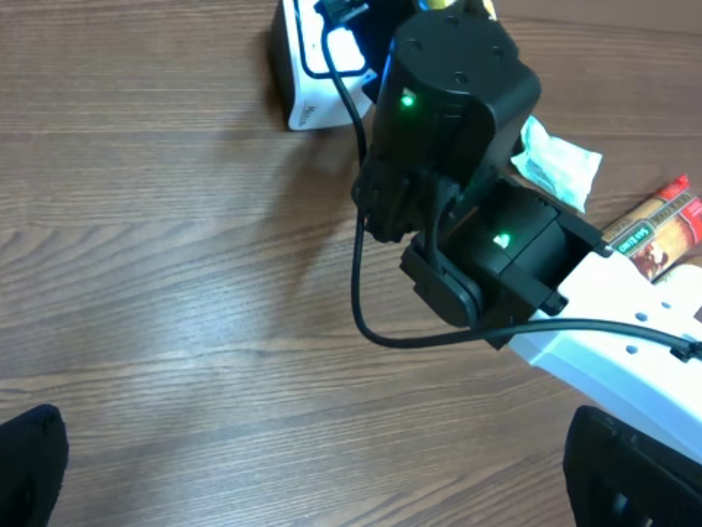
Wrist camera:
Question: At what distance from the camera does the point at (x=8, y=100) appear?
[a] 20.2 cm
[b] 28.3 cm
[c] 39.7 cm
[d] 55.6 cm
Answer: c

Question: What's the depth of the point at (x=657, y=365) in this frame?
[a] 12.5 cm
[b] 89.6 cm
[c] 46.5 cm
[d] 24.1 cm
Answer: d

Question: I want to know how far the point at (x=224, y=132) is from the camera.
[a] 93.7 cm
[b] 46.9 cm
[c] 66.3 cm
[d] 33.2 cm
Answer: b

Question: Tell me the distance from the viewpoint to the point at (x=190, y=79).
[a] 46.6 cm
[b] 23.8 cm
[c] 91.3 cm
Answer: a

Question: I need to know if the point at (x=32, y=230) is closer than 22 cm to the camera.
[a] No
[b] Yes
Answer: a

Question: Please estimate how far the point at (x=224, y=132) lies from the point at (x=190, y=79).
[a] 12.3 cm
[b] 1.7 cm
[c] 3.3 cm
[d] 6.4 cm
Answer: d

